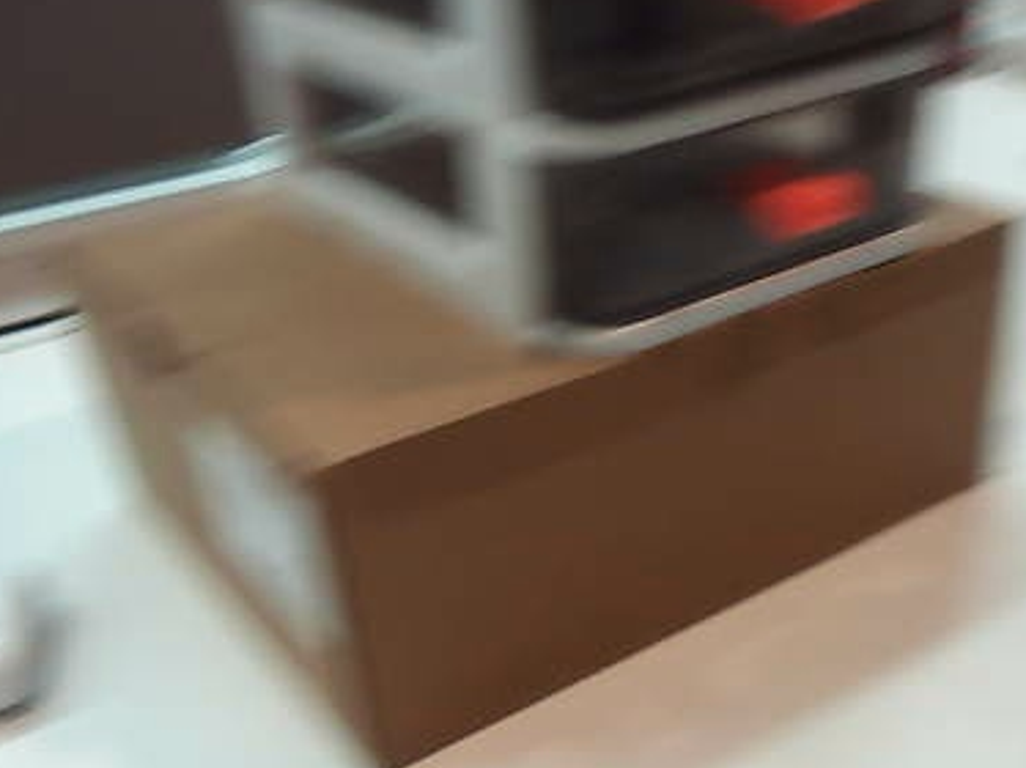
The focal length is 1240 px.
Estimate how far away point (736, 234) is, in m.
0.306
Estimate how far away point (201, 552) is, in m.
0.378
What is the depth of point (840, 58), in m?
0.291
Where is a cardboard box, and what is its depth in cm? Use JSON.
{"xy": [462, 517], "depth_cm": 29.2}
